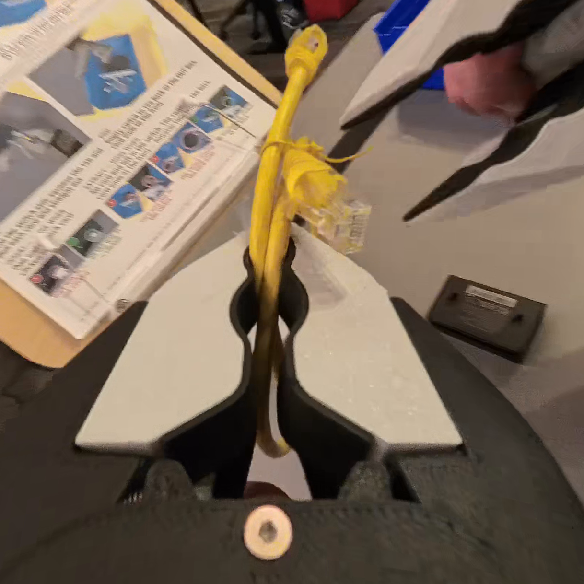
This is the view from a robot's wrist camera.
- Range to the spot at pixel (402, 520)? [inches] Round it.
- 2 inches
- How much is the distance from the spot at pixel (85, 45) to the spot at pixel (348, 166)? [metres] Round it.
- 0.36 metres
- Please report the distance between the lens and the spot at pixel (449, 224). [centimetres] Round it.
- 45 centimetres
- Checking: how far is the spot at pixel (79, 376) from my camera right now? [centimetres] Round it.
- 7 centimetres
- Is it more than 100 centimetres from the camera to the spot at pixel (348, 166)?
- No
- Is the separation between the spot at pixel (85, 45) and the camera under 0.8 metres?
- Yes
